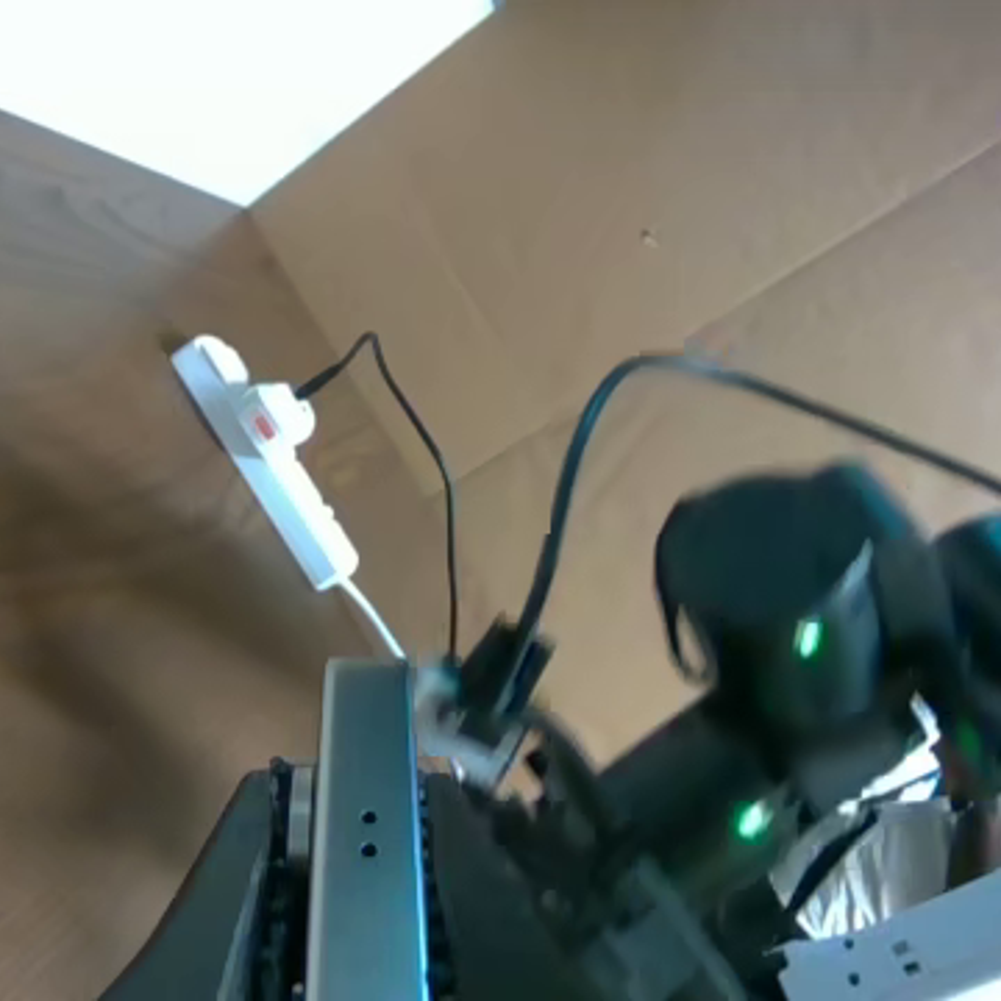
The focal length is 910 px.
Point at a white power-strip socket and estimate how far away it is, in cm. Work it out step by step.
Location: (265, 421)
Opposite edges: (205, 334), (356, 565)
Apparent span = sqrt((356 - 205)^2 + (565 - 334)^2) = 276 px
Actual span ≈ 21.1 cm
Distance from the camera = focal length * actual span / apparent span = 910 * 21.1 / 276 = 69.6 cm
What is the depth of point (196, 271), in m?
0.84
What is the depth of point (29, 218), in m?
0.61
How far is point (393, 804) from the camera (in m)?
0.08
